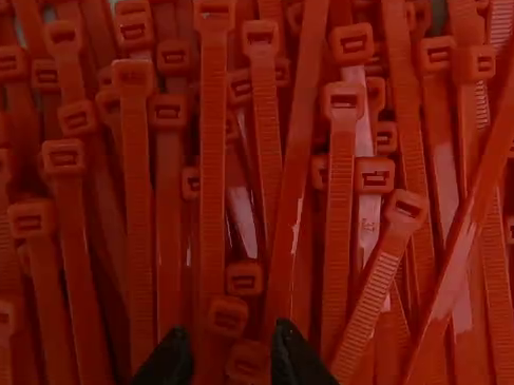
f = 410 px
### The gripper needs to line up with the square locking heads at <213, 12>; what side-to-side move does that take (m)?
left 0.004

### Tell me how much farther the gripper must advance to line up with the square locking heads at <213, 12>. Measure in m. Leave out the unit.
0.035

### From what the wrist cam shows, up or down to be dead-on the square locking heads at <213, 12>?
up

